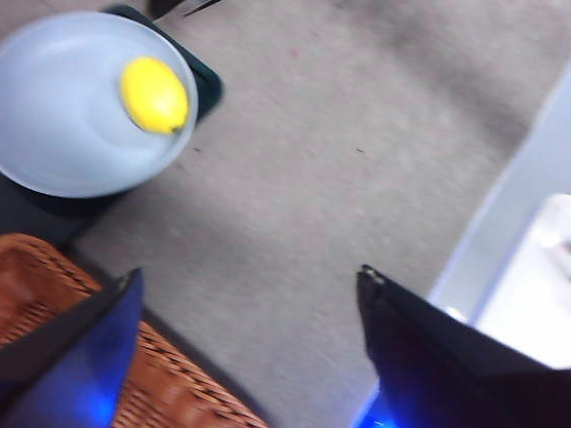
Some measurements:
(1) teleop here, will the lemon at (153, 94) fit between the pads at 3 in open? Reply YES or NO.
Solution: YES.
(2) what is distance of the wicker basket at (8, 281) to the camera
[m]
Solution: Approximately 0.37 m.
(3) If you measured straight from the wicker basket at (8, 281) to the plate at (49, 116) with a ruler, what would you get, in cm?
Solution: Approximately 17 cm.
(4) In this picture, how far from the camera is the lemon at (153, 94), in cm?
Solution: Approximately 42 cm.
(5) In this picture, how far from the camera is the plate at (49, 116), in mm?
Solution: Approximately 459 mm.
